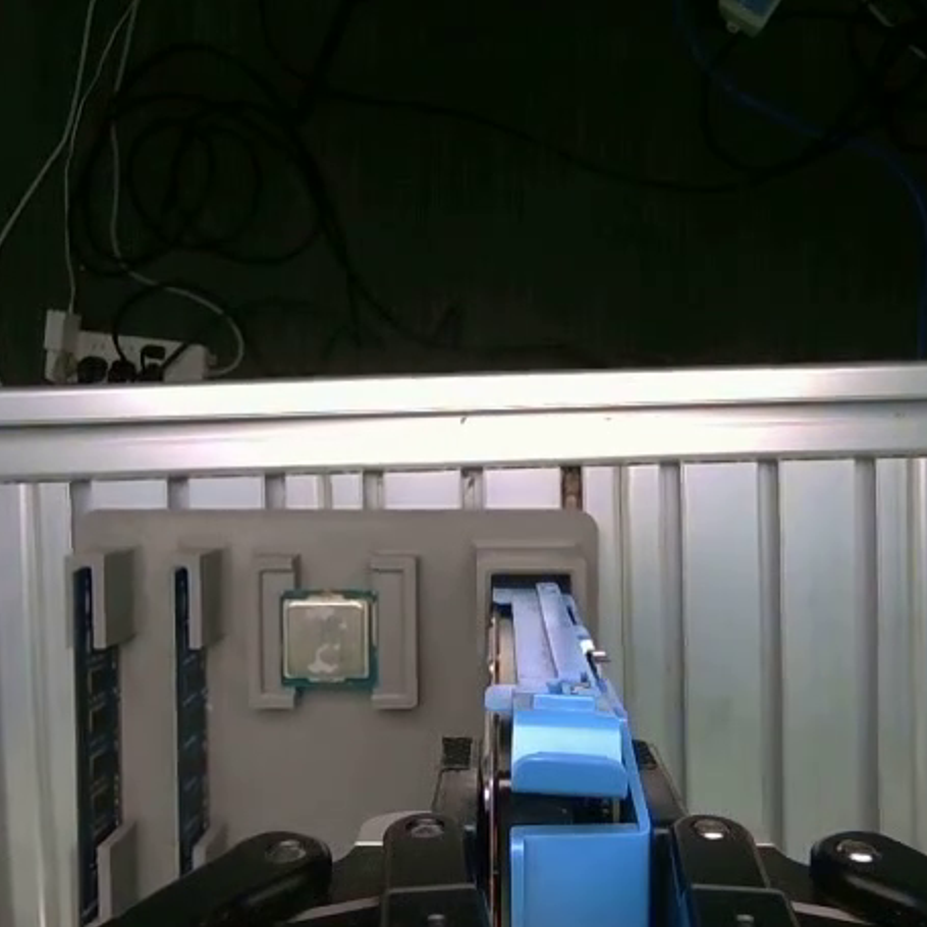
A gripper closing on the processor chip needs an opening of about 34mm.
